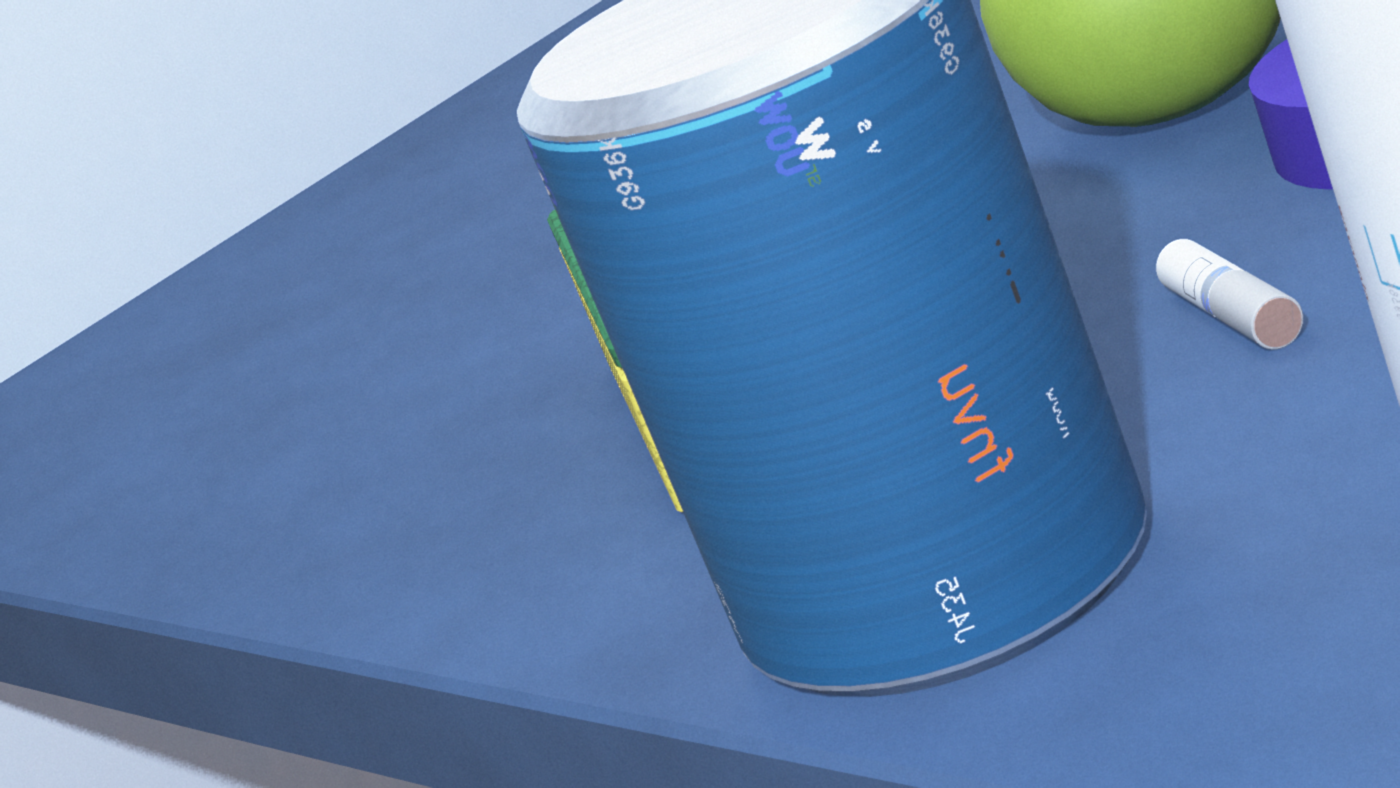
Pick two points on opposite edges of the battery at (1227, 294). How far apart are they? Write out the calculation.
True span ~ 1.0 cm
Edges: (1215, 316), (1243, 270)
Span in pixels = sqrt((1243 - 1215)**2 + (316 - 270)**2) = 54 px
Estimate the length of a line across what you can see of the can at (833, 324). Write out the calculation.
True span ~ 7.2 cm
Edges: (634, 395), (1056, 247)
Span in pixels = sqrt((1056 - 634)**2 + (395 - 247)**2) = 447 px
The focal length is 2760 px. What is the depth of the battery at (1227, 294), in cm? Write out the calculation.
Distance from the camera = focal length * true span / span in pixels = 2760 * 1.0 / 54 = 51.1 cm
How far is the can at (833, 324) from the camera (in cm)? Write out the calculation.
Distance from the camera = focal length * true span / span in pixels = 2760 * 7.2 / 447 = 44.5 cm
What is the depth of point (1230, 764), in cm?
39.9
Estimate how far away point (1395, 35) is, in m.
0.347
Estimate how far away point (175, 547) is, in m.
0.633
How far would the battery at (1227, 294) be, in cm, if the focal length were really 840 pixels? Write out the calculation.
Distance from the camera = focal length * true span / span in pixels = 840 * 1.0 / 54 = 15.6 cm
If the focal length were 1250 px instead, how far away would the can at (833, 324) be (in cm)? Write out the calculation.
Distance from the camera = focal length * true span / span in pixels = 1250 * 7.2 / 447 = 20.1 cm
